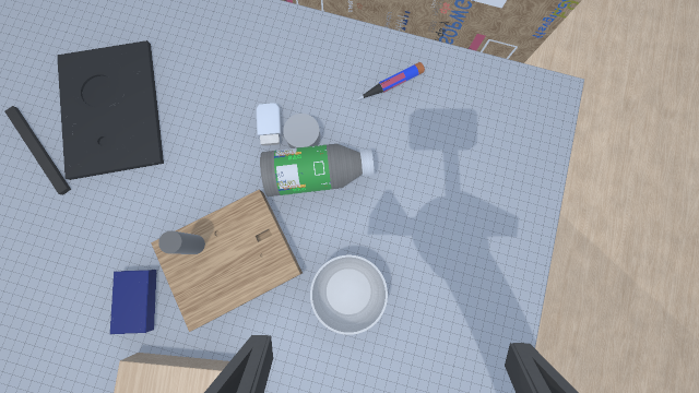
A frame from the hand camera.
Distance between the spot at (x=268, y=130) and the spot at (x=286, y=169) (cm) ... 7.5
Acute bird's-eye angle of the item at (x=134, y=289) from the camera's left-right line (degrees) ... 88
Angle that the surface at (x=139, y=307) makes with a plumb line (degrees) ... 90
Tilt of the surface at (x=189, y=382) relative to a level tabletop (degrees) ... 0
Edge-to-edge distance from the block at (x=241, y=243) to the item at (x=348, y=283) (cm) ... 1.8
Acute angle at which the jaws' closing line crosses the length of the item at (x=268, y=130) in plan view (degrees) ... 83
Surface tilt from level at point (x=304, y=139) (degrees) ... 0
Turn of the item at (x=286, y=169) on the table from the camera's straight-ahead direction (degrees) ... 78
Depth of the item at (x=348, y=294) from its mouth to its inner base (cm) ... 3.4
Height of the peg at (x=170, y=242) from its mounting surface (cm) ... 6.0
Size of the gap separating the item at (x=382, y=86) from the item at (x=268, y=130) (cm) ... 9.5
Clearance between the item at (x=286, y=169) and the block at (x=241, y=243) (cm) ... 0.5
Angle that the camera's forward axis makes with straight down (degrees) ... 10
